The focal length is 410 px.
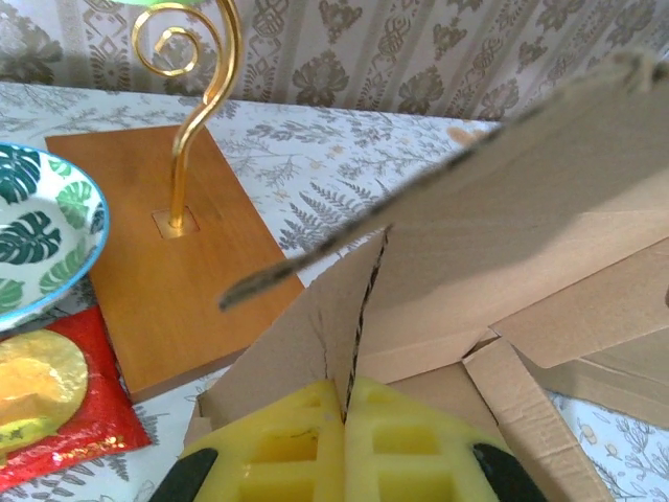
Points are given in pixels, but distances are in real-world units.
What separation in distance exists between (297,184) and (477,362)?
8.50 inches

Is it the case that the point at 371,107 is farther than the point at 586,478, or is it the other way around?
the point at 371,107

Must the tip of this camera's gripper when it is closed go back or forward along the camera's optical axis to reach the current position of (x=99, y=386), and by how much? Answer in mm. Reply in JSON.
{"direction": "forward", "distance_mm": 112}

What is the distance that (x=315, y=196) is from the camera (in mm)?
371

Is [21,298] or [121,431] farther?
[21,298]

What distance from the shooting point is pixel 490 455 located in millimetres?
60

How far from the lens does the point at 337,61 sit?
1.476ft

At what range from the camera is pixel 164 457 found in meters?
0.208

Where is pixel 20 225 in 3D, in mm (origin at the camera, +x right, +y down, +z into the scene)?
(-193, -16, 244)

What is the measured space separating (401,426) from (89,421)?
0.618 feet

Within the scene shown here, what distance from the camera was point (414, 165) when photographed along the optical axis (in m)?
0.452

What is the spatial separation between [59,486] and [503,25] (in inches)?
22.97

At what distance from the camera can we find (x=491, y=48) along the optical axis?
19.94 inches

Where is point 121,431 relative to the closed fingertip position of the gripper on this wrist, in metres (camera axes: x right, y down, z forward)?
(-0.110, 0.055, 0.107)

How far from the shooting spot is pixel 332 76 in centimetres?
46.3

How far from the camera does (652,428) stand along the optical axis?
1.039ft

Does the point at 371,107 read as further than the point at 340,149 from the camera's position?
Yes

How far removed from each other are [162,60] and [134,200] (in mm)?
183

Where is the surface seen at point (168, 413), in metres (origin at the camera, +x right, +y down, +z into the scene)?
(-0.093, 0.089, 0.222)

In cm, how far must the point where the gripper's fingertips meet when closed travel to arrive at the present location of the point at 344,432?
2.6

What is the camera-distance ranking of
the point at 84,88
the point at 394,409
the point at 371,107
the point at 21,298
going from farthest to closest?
the point at 371,107 > the point at 84,88 > the point at 21,298 > the point at 394,409

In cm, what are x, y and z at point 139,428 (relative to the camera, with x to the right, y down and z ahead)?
(-10.3, 9.2, 20.9)

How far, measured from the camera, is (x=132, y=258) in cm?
25.5

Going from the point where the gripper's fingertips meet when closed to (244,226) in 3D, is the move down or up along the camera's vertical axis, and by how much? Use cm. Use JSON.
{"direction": "up", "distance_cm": 5.3}

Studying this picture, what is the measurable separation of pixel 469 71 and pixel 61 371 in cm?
53.3

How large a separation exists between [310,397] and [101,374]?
177mm

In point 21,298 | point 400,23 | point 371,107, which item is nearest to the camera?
point 21,298
